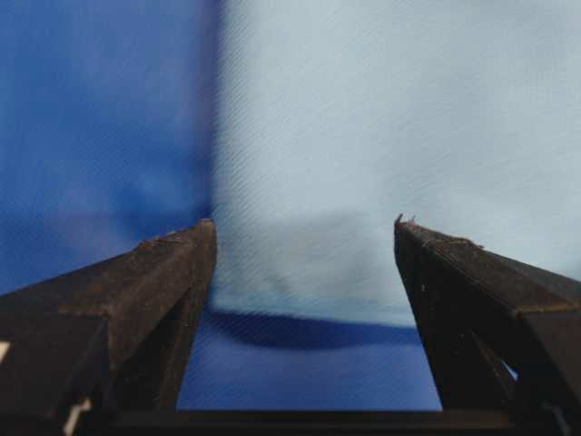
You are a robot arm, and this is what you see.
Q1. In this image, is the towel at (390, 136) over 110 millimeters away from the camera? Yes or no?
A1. yes

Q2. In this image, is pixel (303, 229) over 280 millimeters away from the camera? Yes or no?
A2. no

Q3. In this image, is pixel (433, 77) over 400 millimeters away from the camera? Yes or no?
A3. no

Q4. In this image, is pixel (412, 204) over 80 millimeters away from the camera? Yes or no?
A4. yes

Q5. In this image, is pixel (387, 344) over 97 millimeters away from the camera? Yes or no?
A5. yes

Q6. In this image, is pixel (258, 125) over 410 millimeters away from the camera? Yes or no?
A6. no

